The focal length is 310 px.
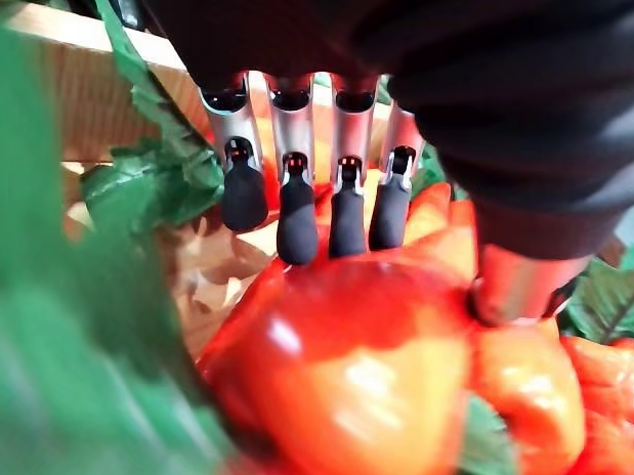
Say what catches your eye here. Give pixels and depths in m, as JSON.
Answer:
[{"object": "glossy red-orange vegetable", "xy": [342, 371], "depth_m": 0.071}]

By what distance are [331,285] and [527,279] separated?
4.9 centimetres

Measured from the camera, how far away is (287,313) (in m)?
0.06

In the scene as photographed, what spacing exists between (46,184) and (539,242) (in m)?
0.10

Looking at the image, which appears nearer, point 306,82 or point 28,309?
point 28,309

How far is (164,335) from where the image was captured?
65 millimetres

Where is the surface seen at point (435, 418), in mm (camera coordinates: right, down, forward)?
(31, 47, 77)

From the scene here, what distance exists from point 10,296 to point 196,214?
0.337ft

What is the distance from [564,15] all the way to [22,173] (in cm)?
12.2

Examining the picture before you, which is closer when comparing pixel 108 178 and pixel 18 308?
pixel 18 308

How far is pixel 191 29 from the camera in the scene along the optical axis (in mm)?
64

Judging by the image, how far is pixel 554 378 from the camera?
80mm

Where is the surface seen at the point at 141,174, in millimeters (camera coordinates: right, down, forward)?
(-67, -24, 122)

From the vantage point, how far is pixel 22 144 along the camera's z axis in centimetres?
9.4

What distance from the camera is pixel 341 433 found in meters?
0.07

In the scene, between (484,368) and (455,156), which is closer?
(455,156)

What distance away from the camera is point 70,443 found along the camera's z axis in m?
0.07

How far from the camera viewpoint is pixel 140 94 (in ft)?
0.45
